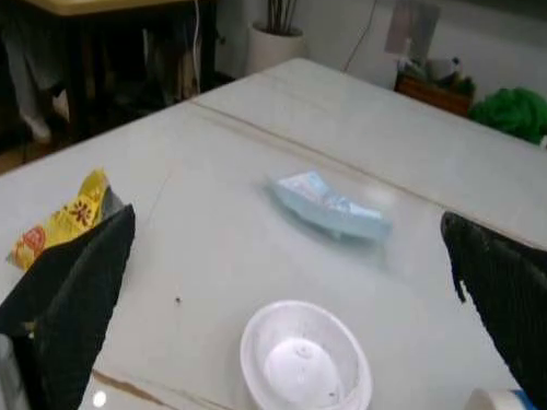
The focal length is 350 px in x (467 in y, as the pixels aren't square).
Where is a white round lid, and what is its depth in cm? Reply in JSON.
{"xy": [305, 367], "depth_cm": 26.3}
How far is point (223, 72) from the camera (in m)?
2.955
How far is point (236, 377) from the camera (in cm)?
25.5
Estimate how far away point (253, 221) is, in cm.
38.4
